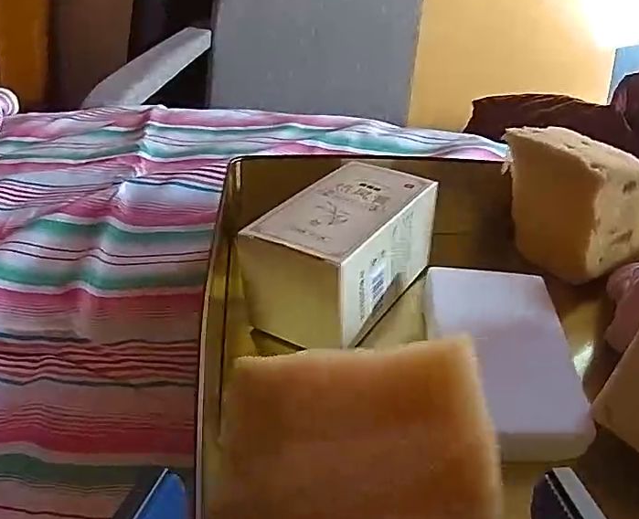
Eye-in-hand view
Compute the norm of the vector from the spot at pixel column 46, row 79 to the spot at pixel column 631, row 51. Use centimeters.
131.1 cm

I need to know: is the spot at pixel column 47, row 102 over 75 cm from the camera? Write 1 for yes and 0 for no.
1

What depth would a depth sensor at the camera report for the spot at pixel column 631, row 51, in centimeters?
92.3 cm

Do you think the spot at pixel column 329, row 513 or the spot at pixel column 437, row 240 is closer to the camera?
the spot at pixel column 329, row 513

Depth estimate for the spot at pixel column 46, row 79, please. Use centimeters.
123.1 cm

